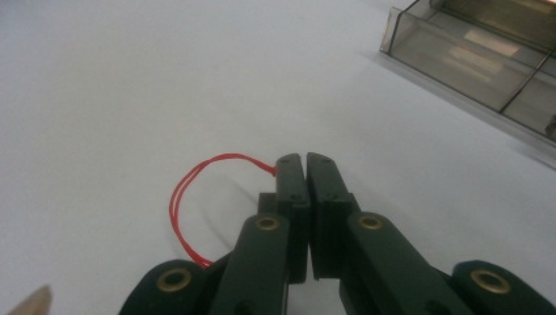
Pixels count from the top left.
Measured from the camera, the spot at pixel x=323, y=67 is 18.2 cm away.
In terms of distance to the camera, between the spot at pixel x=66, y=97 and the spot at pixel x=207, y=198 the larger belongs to the spot at pixel x=66, y=97.
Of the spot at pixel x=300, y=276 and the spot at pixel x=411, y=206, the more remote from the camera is the spot at pixel x=411, y=206.
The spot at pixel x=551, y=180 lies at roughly 13.5 cm from the camera.
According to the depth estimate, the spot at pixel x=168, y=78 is 18.5 cm from the camera.
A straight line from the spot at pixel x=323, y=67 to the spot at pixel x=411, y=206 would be 10.0 cm long.
